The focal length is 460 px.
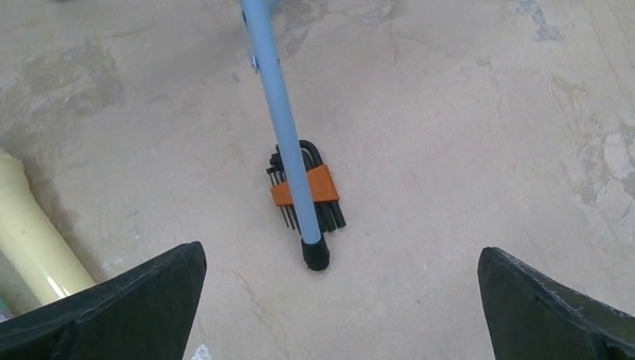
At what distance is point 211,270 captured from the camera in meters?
0.355

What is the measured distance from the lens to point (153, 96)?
0.417 metres

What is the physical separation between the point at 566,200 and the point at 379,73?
7.74 inches

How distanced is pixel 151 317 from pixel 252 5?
18.7 centimetres

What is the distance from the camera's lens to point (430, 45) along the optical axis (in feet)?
1.407

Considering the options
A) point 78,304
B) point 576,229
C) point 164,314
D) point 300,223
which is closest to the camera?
point 78,304

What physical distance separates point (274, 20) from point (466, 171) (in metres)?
0.230

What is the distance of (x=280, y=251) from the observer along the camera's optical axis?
35.9 cm

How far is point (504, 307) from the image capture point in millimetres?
117

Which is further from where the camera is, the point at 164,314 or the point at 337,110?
the point at 337,110

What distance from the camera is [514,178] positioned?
374 millimetres

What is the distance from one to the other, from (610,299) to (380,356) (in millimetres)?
184

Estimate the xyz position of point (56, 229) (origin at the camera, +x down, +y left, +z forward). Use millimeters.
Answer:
(36, 188, 352)

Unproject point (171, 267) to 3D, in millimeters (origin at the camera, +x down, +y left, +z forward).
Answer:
(23, 39, 127)

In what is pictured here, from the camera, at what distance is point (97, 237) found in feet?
1.211

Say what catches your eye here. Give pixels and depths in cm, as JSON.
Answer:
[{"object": "yellow microphone", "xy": [6, 220], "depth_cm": 33.8}]

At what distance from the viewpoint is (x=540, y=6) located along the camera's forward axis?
1.454ft

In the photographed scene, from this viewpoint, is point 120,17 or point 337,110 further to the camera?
point 120,17
